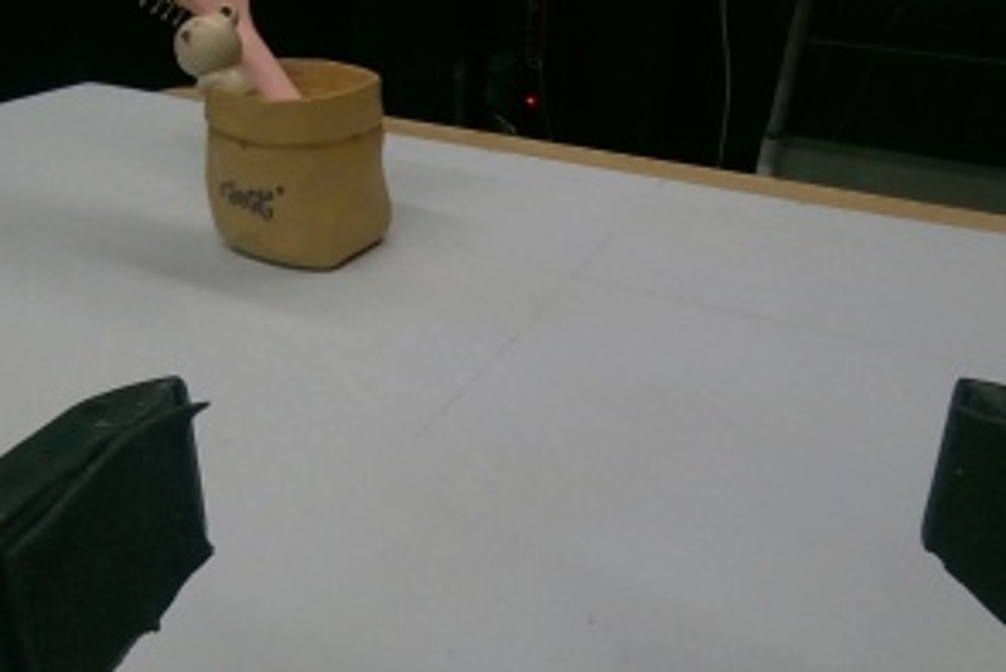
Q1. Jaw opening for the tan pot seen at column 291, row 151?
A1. 77 mm

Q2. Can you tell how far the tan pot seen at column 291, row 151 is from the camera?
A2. 305 mm

